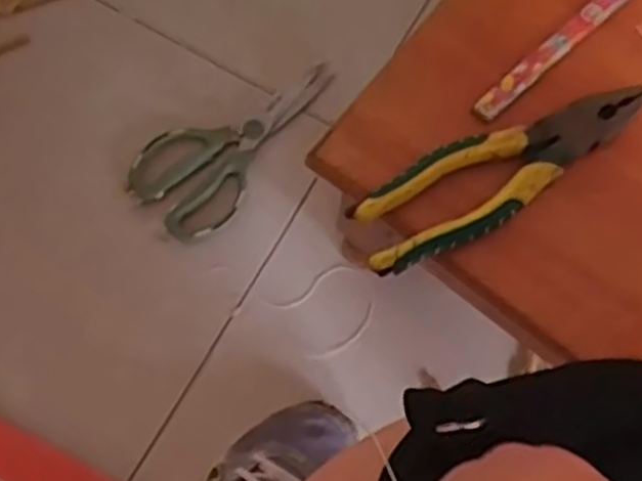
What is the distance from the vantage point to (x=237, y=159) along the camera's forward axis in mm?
722

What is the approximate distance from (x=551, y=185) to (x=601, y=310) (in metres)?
0.076

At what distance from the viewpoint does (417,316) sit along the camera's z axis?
72.9 cm

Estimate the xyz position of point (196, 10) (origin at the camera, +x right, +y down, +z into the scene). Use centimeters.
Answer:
(-12.9, -23.7, 79.9)

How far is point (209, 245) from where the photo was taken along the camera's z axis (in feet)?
2.318

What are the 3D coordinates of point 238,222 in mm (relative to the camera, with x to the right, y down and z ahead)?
(-76, -16, 711)

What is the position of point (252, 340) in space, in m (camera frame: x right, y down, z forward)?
(-0.061, 0.089, 0.691)

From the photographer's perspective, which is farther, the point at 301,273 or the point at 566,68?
the point at 301,273

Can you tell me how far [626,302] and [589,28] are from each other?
0.169 meters

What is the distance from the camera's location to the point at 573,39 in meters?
0.481

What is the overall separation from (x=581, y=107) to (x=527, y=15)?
77 mm

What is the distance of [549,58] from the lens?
0.479 meters

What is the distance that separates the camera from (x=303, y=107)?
2.450 ft

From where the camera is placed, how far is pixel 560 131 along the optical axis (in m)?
0.460

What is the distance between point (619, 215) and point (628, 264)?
0.029 meters

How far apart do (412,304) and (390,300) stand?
0.096 ft

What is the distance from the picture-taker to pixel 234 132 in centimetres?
72.7

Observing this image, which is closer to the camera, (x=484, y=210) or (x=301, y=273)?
(x=484, y=210)

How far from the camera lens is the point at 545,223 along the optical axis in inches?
17.74

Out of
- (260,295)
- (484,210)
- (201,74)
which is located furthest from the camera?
(201,74)

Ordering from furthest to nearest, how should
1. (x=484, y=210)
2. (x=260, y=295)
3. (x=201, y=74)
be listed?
1. (x=201, y=74)
2. (x=260, y=295)
3. (x=484, y=210)

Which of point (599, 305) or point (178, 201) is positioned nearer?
point (599, 305)

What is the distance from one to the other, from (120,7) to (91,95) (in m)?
0.099
